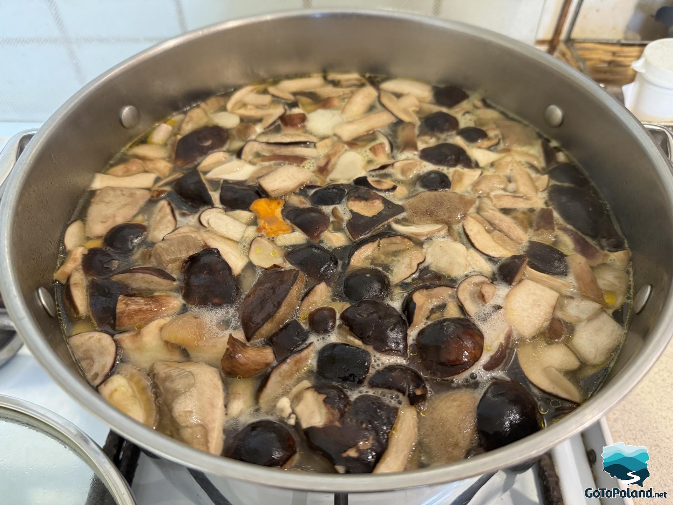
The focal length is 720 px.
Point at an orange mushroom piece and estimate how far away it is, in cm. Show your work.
Position in the image: (270, 217)
Edge pixels: (258, 199), (281, 234)
Size in the image = sqrt((281 - 258)^2 + (234 - 199)^2) = 42 px
Physical size ≈ 2.7 cm
Depth = focal length * physical size / size in the image = 720 * 2.7 / 42 = 46.3 cm
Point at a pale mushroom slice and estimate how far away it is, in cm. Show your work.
Position in the image: (191, 403)
Edge pixels: (171, 362), (215, 454)
Size in the image = sqrt((215 - 171)^2 + (454 - 362)^2) = 102 px
Physical size ≈ 5.2 cm
Depth = focal length * physical size / size in the image = 720 * 5.2 / 102 = 36.7 cm
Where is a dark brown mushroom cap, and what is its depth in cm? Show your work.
Position in the image: (356, 436)
Edge pixels: (326, 457), (395, 407)
Size in the image = sqrt((395 - 326)^2 + (457 - 407)^2) = 85 px
Physical size ≈ 4.2 cm
Depth = focal length * physical size / size in the image = 720 * 4.2 / 85 = 35.6 cm
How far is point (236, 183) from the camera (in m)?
0.48
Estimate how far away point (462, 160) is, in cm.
49.4
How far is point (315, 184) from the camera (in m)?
0.48
